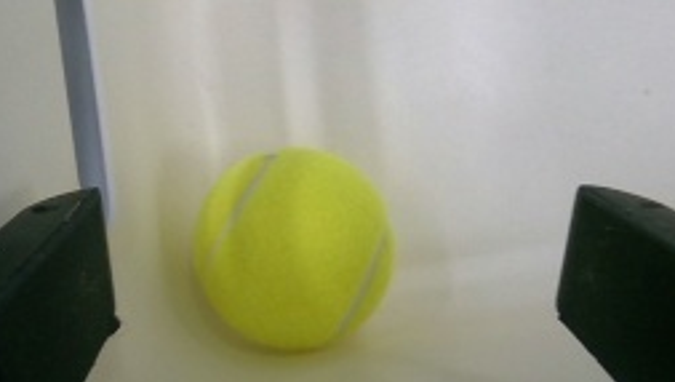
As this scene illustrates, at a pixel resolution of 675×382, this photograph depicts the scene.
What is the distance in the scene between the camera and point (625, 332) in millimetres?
94

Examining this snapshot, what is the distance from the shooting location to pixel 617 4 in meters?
0.252

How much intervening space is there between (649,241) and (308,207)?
9.9 cm

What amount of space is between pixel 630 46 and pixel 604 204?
7.02 inches

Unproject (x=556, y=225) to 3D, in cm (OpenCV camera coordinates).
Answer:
(8.7, 1.4, 23.7)

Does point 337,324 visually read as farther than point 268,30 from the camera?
No

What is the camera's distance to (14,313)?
65mm

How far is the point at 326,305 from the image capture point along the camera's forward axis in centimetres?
16.7

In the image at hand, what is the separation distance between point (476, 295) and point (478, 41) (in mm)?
103

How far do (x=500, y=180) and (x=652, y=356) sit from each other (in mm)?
155

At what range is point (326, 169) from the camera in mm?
181

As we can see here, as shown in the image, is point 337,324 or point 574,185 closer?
point 337,324

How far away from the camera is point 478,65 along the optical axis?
246 millimetres

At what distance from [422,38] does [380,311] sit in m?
0.112

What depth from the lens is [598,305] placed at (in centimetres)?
10.0

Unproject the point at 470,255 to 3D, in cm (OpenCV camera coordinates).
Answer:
(5.2, 2.6, 23.3)

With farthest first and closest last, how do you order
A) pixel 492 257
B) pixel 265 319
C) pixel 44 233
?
pixel 492 257 → pixel 265 319 → pixel 44 233

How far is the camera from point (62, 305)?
0.077 metres

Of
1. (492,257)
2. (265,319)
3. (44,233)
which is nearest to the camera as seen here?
(44,233)

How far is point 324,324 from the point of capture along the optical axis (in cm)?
16.7

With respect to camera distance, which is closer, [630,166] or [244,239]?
[244,239]

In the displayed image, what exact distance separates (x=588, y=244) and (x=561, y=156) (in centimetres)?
14.8

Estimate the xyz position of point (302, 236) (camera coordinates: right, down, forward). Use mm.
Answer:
(-10, 13, 168)
